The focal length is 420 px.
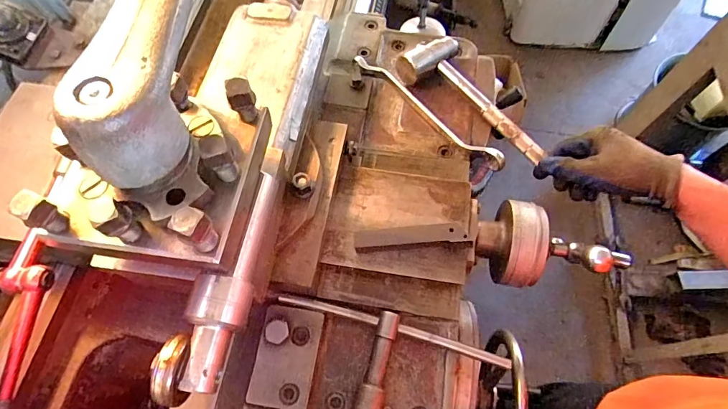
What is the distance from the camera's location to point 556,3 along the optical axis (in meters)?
1.113

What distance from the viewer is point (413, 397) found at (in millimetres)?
407

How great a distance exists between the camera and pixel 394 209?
466 mm

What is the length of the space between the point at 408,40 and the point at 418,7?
60.6 cm

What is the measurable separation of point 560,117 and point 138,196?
47.76 inches

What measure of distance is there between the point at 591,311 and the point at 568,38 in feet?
2.593

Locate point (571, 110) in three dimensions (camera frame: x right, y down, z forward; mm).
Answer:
(596, -272, 1204)

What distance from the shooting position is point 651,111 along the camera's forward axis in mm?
955

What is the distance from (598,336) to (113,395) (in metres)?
1.079

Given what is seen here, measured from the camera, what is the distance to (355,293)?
17.55 inches

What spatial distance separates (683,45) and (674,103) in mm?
247

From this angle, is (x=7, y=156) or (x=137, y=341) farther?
(x=137, y=341)

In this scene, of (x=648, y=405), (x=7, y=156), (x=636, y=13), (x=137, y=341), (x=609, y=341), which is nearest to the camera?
(x=648, y=405)

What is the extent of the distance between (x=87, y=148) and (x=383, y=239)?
10.61 inches

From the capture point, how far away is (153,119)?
0.245m

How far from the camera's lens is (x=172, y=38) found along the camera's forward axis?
10.19 inches

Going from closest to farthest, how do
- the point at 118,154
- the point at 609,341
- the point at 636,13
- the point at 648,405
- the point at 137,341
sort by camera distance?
the point at 118,154 < the point at 648,405 < the point at 137,341 < the point at 609,341 < the point at 636,13

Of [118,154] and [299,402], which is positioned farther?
[299,402]

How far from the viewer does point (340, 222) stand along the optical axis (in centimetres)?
46.0

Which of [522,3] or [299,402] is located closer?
[299,402]

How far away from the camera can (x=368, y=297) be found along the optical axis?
17.46 inches

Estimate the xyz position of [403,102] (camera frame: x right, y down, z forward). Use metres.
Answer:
(0.051, -0.130, 0.536)

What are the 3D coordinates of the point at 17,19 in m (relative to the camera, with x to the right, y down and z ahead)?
(-0.434, -0.232, 0.523)
